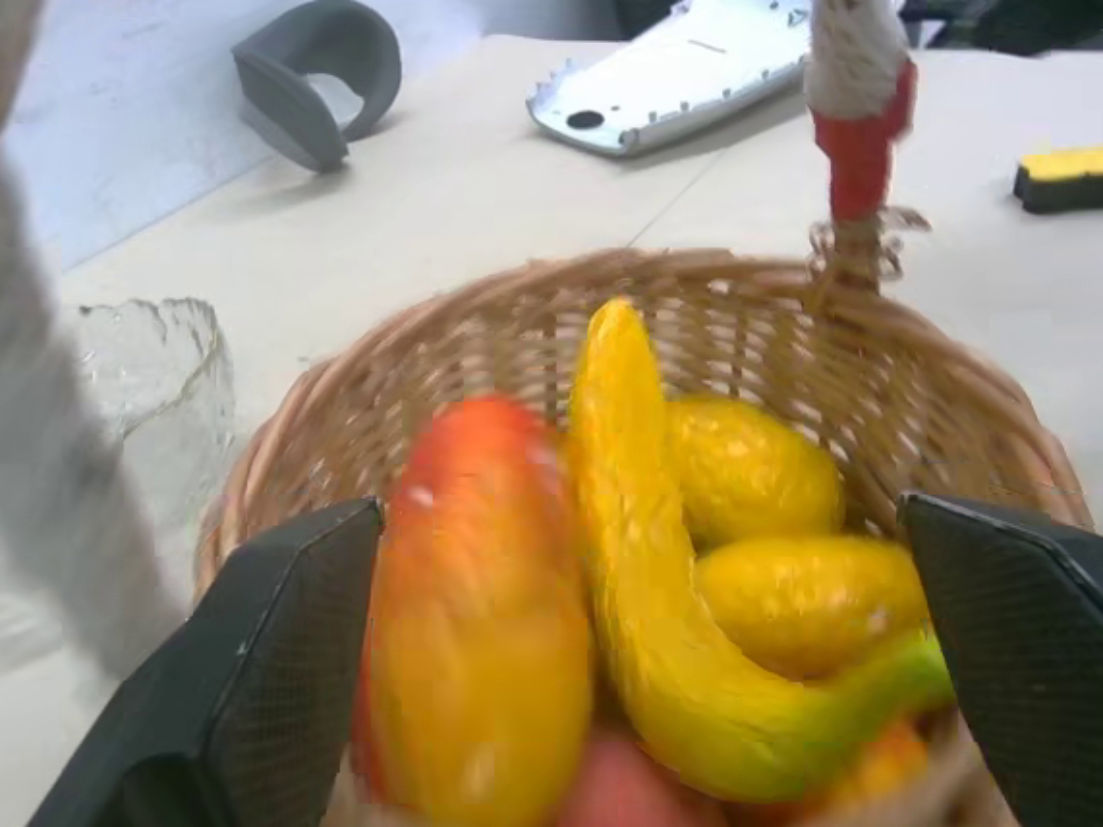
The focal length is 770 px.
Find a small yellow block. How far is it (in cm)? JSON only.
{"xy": [1094, 176], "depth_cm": 41.6}
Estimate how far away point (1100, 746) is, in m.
0.07
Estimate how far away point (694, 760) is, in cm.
15.4
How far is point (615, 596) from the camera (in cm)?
17.6
